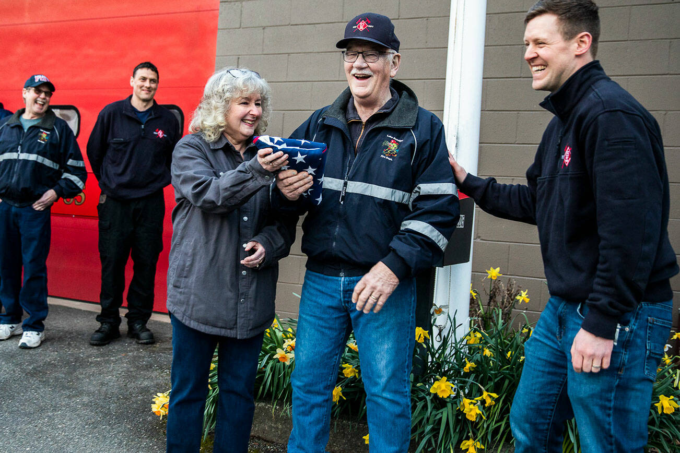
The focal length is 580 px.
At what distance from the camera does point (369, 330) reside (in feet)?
7.87

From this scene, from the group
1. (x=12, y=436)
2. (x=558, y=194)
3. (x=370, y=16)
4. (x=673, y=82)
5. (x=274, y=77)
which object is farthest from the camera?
(x=274, y=77)

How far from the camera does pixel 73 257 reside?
6203 mm

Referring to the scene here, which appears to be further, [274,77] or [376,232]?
[274,77]

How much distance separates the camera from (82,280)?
6180 millimetres

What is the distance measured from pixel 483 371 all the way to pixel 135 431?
6.81 feet

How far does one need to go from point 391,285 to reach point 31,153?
3974 mm

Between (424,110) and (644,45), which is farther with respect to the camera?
(644,45)

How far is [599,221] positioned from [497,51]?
3.03 meters

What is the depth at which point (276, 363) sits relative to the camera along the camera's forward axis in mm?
3408

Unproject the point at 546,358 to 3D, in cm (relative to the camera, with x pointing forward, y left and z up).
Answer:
(211, -76, -48)

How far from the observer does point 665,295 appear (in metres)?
1.92

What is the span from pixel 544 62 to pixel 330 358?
1454 millimetres

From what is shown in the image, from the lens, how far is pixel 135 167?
493 cm

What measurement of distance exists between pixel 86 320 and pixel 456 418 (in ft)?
13.5

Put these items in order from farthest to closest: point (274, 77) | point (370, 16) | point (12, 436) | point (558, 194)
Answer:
point (274, 77) → point (12, 436) → point (370, 16) → point (558, 194)

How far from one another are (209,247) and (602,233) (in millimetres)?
1570

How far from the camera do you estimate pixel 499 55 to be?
451 centimetres

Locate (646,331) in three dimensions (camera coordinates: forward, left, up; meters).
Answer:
(1.88, -1.00, -0.34)

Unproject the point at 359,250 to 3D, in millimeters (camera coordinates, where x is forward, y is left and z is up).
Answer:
(2375, -79, -98)

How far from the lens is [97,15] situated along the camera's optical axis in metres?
6.04

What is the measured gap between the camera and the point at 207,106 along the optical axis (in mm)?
2635

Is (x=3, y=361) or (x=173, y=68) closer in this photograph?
(x=3, y=361)
